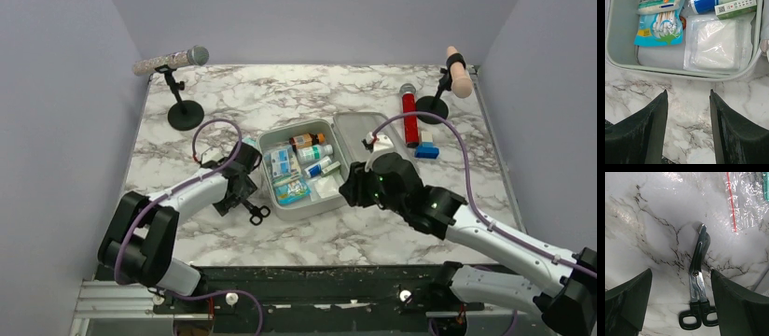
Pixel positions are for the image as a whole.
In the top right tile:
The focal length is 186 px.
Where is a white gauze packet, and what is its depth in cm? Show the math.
Pixel: (716, 46)
Edge pixels: (685, 42), (751, 42)
Apparent size = 751 − 685 = 66 px
Real size ≈ 10.3 cm
Depth = focal length × real size ÷ apparent size = 186 × 10.3 ÷ 66 = 29.0 cm
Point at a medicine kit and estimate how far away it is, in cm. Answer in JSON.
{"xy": [661, 71], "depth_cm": 24.3}
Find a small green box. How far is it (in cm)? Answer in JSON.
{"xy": [736, 7], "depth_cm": 25.3}
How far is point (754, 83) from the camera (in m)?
0.284
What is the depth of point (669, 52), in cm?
32.0
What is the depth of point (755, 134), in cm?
6.9
